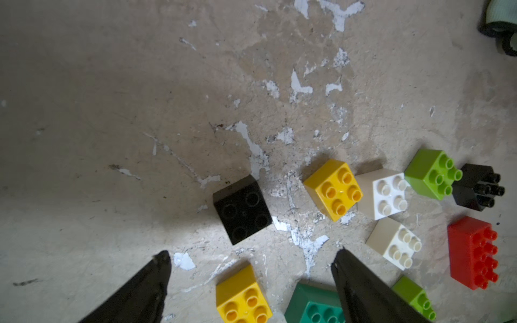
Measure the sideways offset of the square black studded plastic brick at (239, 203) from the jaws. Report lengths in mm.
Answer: Left: 11 mm.
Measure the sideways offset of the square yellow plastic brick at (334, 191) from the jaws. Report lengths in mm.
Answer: Right: 57 mm.
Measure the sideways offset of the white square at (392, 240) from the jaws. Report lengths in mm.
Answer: Right: 118 mm.
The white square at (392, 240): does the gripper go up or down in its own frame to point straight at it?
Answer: Down.
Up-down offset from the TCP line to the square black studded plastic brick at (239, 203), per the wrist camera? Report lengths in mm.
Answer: Up: 9 mm.
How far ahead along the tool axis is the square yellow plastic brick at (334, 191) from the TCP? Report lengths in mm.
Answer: 46 mm.
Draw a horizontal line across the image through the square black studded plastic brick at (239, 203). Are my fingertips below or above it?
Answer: Below.
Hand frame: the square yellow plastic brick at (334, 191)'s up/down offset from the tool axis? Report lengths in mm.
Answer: Up: 8 mm.
